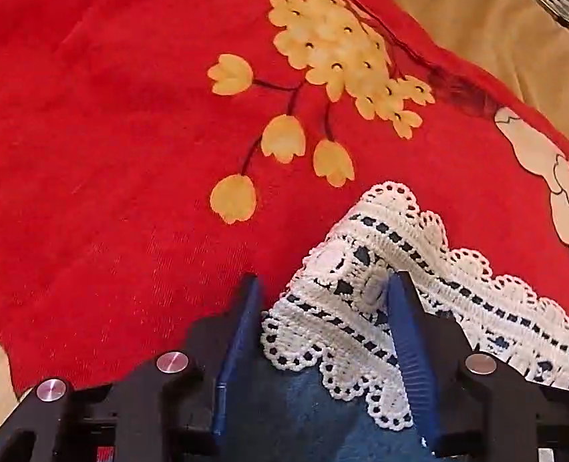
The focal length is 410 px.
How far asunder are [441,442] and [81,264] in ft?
0.35

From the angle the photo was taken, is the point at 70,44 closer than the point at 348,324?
No

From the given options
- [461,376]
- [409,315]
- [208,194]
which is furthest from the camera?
[208,194]

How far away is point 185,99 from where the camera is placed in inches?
5.47

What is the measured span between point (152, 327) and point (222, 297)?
23 mm

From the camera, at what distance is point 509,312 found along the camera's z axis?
0.367ft

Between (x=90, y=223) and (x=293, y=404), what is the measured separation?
0.262ft

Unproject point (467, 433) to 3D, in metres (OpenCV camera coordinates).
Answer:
(0.032, 0.037, 0.062)

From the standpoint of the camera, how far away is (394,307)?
0.340ft

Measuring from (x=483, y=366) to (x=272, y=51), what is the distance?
13.3cm

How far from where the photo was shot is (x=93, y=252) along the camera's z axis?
11.6 cm

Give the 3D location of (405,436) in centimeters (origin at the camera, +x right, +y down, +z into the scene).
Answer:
(3.1, 5.7, 10.0)

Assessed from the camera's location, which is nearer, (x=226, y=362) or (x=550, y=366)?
(x=226, y=362)

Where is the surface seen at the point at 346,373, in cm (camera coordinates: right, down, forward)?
(1.6, 3.8, 10.4)

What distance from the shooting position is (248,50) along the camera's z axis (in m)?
0.15

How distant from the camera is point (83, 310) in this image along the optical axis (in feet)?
0.36

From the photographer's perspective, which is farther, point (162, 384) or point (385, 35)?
point (385, 35)

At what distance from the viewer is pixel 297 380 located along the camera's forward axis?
0.336 feet

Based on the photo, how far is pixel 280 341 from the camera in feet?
0.35

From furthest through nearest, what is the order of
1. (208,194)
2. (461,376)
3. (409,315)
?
(208,194)
(409,315)
(461,376)

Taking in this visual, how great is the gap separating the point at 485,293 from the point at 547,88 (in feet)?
0.60

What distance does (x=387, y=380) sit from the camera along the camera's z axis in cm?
10.5

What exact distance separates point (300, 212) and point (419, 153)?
0.06m
